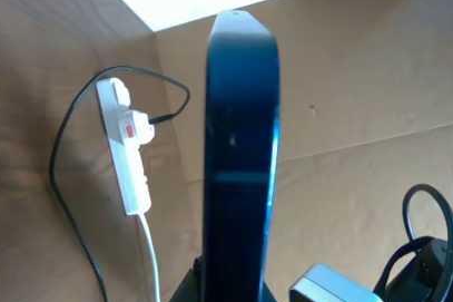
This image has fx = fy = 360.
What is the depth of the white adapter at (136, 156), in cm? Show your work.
True size ≈ 20.2 cm
Edge pixels: (117, 79), (149, 207)
Apparent size = sqrt((149 - 117)^2 + (207 - 79)^2) = 132 px
Distance = focal length * true size / apparent size = 360 * 20.2 / 132 = 55.1 cm
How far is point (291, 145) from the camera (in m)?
0.914
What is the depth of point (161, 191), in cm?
74.4
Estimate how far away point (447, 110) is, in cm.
83.9
